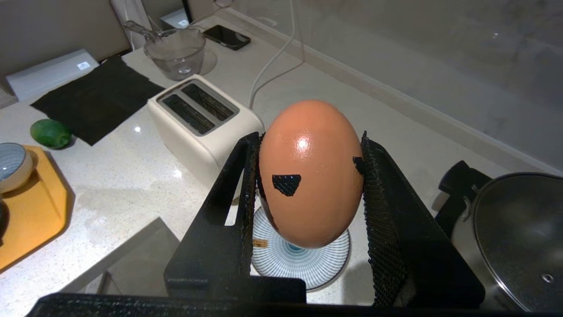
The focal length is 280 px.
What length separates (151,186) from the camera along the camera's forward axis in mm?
594

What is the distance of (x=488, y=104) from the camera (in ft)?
1.857

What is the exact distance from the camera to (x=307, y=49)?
32.53 inches

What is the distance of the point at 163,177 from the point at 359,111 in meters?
0.489

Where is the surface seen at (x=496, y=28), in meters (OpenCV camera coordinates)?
(0.372, -0.225, 0.489)

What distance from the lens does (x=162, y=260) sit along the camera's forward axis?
0.510 metres

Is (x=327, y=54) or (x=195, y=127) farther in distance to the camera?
(x=327, y=54)

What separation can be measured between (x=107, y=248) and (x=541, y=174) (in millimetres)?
749

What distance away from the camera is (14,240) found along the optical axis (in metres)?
0.525

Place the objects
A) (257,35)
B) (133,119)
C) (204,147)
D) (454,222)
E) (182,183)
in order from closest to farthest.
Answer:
(204,147) → (454,222) → (182,183) → (133,119) → (257,35)

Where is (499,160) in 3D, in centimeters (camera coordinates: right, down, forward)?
(46.5, 0.6, 60.0)

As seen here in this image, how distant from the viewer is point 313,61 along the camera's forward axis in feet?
2.722

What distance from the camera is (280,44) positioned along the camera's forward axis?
2.912ft

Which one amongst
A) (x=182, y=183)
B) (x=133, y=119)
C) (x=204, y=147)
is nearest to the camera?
(x=204, y=147)

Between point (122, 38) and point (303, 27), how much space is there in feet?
5.929

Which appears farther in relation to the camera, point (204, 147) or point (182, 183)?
point (182, 183)

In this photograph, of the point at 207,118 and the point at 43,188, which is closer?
the point at 207,118

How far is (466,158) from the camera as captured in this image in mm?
618

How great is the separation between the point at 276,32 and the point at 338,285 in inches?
29.04

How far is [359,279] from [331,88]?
19.67 inches

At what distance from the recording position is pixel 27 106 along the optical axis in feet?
2.474

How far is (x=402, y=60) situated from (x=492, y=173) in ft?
1.019

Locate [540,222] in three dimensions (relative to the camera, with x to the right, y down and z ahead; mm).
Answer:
(413, 103, 448)
